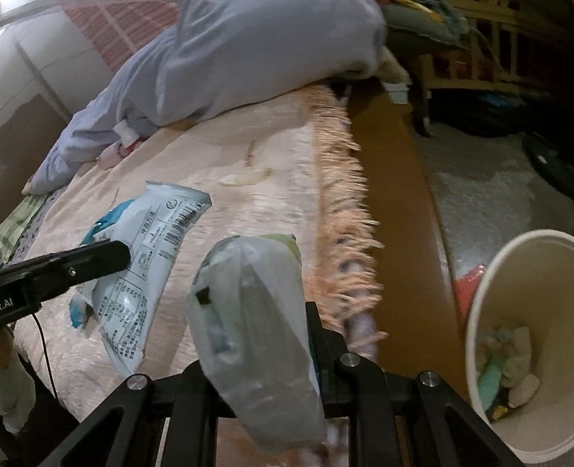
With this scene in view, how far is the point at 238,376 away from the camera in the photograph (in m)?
0.058

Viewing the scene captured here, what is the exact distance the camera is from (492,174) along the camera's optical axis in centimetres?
67.2

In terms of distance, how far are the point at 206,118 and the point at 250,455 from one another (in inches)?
17.23

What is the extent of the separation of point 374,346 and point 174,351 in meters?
0.152

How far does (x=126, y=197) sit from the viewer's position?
462 millimetres

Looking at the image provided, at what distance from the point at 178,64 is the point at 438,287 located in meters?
0.400

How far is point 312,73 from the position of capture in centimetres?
28.6

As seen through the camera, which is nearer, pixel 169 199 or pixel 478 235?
pixel 169 199

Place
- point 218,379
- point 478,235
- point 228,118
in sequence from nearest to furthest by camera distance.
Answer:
point 218,379
point 228,118
point 478,235

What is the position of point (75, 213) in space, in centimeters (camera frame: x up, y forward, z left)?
(6.2, 54.3, 57.8)

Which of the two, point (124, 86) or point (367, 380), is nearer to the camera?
point (367, 380)

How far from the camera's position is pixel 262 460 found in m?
0.115

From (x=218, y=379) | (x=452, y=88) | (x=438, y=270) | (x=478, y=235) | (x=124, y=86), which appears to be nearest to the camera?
(x=218, y=379)

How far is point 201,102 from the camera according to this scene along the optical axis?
0.347m

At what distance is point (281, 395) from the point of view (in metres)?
0.059

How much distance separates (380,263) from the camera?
17.9 cm

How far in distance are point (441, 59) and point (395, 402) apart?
985 mm

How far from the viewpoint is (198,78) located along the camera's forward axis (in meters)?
0.301

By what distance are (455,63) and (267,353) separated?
1.011 meters

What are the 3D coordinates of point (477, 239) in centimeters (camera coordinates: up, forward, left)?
(-1.0, 58.8, -53.2)

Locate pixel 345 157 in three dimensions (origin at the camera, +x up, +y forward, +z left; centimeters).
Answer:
(7.4, 24.4, -5.7)

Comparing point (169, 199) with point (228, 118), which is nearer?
point (169, 199)

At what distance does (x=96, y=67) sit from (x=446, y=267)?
7.027 feet
